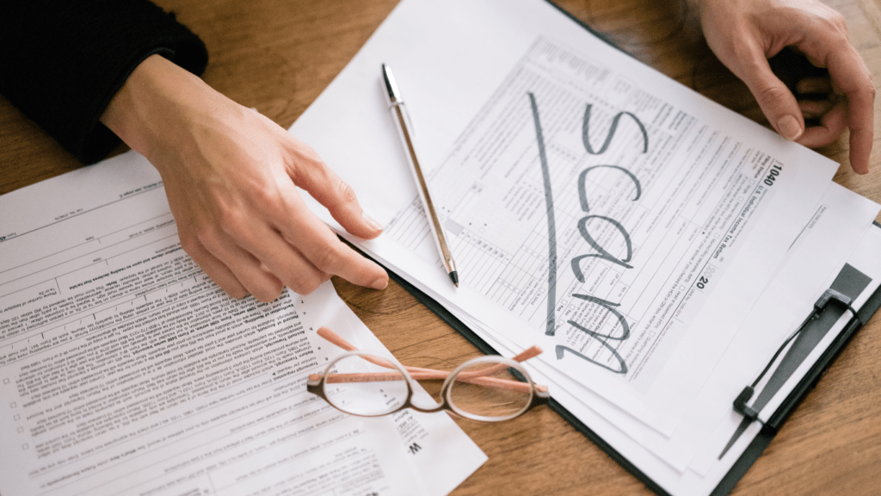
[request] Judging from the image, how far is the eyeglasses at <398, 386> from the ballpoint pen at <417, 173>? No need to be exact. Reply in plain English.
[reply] The 3D distance between the eyeglasses at <398, 386> and the ballpoint pen at <417, 173> comes to 13 cm.
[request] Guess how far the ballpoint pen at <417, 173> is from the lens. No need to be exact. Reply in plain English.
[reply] The ballpoint pen at <417, 173> has a depth from the camera of 37 cm.
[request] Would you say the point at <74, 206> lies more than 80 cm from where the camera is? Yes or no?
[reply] No
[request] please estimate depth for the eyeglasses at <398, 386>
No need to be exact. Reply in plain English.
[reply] The camera sees the eyeglasses at <398, 386> at a depth of 32 cm.
